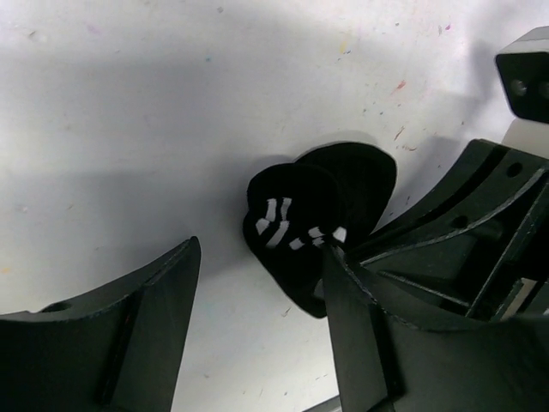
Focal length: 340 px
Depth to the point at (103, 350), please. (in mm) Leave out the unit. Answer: 67
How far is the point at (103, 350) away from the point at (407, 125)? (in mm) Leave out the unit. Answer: 187
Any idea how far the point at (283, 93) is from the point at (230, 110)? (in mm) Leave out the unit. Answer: 26
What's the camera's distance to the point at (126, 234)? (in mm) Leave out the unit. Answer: 135
